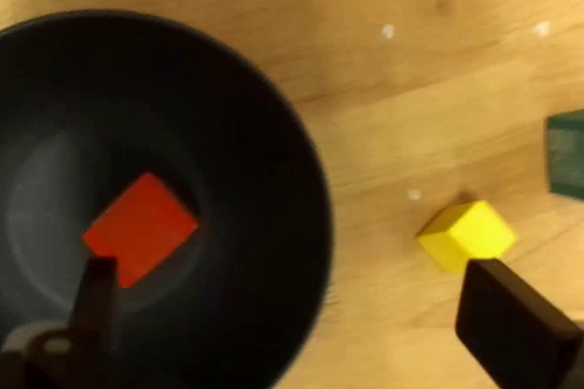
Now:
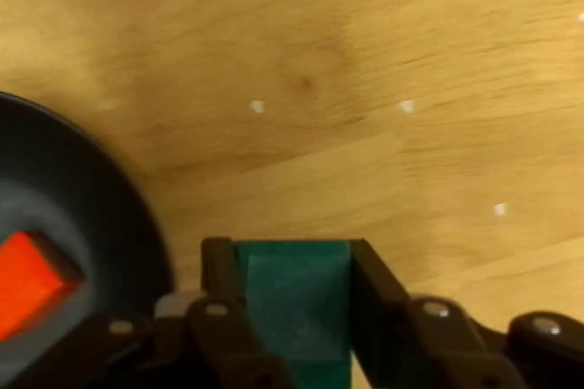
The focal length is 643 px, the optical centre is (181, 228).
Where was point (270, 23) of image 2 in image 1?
out of view
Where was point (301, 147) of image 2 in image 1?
[431, 75]
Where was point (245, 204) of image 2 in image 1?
[372, 137]
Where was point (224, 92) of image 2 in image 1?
[353, 16]
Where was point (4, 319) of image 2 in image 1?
[134, 265]
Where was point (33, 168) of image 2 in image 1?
[158, 103]
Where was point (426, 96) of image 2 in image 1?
[564, 17]
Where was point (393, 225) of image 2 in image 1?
[517, 156]
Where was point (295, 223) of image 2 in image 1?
[421, 156]
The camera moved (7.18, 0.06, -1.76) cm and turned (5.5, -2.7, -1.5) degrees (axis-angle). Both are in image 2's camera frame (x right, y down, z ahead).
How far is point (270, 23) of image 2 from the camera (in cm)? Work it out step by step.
Same point in image 1: out of view, so can't triangulate
Depth: about 30.2 cm
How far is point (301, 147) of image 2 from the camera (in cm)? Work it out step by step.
Same point in image 1: (431, 75)
Lens distortion: small
With the camera's turn undone = (431, 75) rotated by (-5.5, 2.7, 1.5) degrees = (465, 144)
Parallax in x = 465 - 301 = 164 px
Pixels from centre = 465 - 181 = 284 px
Depth = (focal length * move right - pixels from centre * move ahead) / parallax = (643 * 7.18 - 284 * (-1.76)) / 164 = (4616.74 - (-499.84)) / 164 = 5116.58 / 164 = 31.2 cm
